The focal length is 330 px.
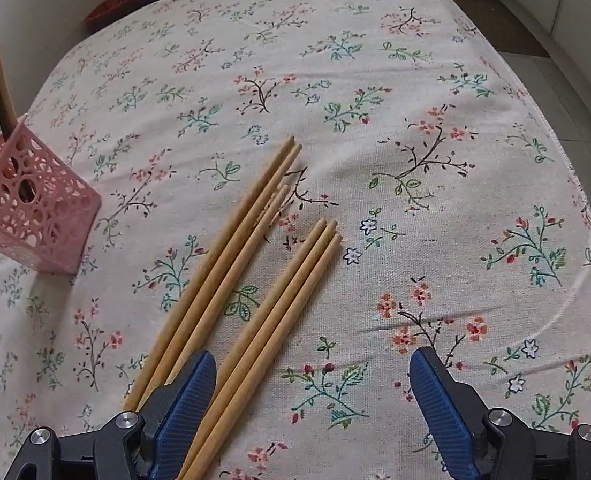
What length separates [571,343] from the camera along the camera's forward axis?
112 millimetres

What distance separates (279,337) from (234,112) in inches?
6.56

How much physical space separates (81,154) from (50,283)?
12.8 cm

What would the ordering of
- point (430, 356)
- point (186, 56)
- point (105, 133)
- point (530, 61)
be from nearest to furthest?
point (430, 356) → point (105, 133) → point (186, 56) → point (530, 61)

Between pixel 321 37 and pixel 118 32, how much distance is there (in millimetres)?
352

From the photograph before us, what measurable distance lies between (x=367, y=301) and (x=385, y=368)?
0.032 m

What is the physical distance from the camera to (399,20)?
0.241 metres

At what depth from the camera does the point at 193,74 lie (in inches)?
10.48

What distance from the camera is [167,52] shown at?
300 millimetres

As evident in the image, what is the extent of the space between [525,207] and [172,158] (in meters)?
0.231

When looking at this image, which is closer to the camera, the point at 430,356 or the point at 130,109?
the point at 430,356

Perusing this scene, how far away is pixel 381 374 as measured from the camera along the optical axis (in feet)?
0.435

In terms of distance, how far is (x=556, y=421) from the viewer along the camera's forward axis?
0.326 feet

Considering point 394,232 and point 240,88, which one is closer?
point 394,232

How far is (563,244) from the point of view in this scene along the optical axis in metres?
0.133

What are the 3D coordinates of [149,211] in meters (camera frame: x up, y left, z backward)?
(0.021, 0.099, -0.208)

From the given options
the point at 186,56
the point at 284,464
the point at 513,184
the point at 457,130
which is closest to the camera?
the point at 284,464

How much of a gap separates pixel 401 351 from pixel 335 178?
0.098 meters

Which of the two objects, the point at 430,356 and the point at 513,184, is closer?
the point at 430,356

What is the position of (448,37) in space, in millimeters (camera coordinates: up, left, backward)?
(176, -126, -220)

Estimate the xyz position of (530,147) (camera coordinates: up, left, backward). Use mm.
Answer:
(60, -142, -160)

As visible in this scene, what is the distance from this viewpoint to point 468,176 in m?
0.162

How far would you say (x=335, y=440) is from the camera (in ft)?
0.409
